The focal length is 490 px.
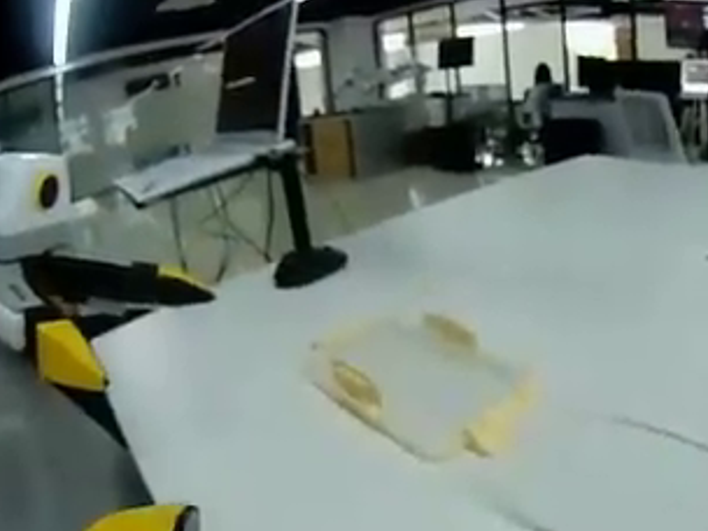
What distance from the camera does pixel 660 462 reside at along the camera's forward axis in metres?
0.232

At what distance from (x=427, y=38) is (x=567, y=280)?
5862 mm

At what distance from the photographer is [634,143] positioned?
2.021 meters

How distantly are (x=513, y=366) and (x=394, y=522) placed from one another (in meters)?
0.168

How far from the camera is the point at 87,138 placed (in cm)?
489.1

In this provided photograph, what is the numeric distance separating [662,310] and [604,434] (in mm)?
186

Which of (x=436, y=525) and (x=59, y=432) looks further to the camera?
(x=59, y=432)

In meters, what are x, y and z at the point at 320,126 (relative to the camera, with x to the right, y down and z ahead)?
(-0.400, -1.486, 5.198)

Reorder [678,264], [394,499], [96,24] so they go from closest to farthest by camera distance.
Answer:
[394,499]
[678,264]
[96,24]

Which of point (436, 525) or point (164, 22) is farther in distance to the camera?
point (164, 22)

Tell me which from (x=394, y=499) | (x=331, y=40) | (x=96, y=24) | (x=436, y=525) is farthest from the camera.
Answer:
(x=331, y=40)

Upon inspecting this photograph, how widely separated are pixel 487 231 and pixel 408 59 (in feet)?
18.053

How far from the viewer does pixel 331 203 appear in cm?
431.8

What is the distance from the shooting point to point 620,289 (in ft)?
1.455

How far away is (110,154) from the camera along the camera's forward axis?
496.7 centimetres

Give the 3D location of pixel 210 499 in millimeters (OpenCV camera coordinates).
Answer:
(-98, 146, 283)

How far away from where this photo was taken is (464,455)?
0.930ft

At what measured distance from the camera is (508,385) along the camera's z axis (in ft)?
1.112

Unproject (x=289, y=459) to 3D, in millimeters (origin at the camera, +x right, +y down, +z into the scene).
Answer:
(-47, 128, 311)

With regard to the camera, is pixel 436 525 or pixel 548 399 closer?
pixel 436 525

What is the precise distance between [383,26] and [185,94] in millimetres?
2597

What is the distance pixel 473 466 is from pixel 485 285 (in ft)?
0.880

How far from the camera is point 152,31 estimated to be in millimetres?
5032
